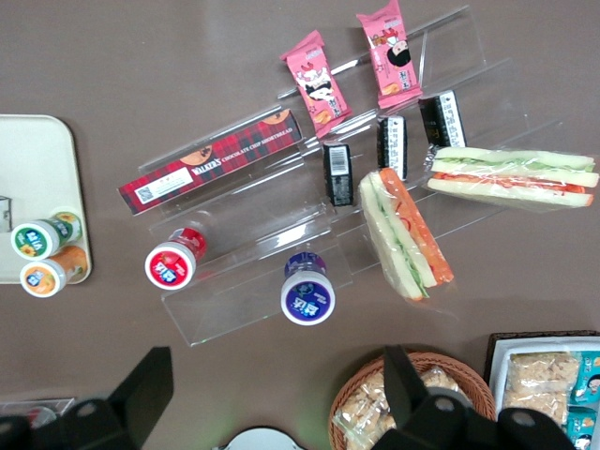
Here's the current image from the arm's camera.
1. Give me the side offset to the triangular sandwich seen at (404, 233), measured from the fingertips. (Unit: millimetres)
Right by 111 millimetres.
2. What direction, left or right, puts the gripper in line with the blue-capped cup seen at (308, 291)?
Right.
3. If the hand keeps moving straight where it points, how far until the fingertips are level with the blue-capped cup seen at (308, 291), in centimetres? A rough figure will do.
20 centimetres.
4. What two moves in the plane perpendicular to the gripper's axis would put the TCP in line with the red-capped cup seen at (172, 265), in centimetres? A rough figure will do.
Left by 14 centimetres, down by 3 centimetres.
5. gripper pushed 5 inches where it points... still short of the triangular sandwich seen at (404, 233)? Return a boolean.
True
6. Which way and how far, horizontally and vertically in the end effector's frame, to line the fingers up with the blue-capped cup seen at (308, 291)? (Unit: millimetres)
Right by 13 millimetres, down by 39 millimetres.
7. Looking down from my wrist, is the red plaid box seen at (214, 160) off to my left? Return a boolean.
True
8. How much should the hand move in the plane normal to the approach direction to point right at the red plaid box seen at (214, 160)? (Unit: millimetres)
Left by 104 millimetres, up by 95 millimetres.
